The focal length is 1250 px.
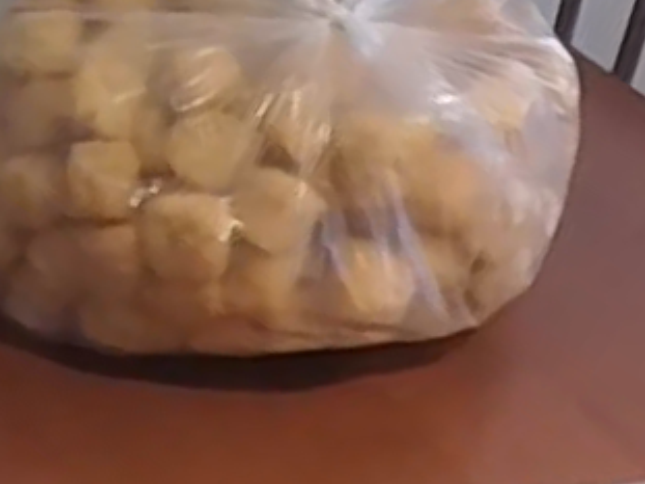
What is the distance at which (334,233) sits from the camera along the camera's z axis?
20.86 inches

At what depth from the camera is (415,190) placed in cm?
53.0

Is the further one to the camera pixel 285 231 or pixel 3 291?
pixel 3 291

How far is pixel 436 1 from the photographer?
59.1cm

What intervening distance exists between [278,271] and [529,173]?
130 mm

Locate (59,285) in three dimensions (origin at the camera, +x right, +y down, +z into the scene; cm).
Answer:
(-11.4, 1.9, 54.1)

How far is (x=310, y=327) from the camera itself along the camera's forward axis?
22.36 inches

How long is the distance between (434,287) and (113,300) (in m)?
0.139

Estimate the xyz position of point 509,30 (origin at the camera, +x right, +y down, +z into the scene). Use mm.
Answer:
(90, -102, 604)

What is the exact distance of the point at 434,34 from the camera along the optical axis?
584 millimetres

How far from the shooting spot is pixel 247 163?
52.1 centimetres

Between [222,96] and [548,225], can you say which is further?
[548,225]

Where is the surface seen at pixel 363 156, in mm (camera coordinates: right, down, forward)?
(17, -35, 519)

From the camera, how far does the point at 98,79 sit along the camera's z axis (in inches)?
20.05

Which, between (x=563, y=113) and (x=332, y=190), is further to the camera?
(x=563, y=113)

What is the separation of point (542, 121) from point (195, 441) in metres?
0.223

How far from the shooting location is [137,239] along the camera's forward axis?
518mm

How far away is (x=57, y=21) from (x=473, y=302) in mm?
225

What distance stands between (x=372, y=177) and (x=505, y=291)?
0.099 meters

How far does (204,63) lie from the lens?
52.5 cm

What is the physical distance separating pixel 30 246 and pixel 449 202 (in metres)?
0.184
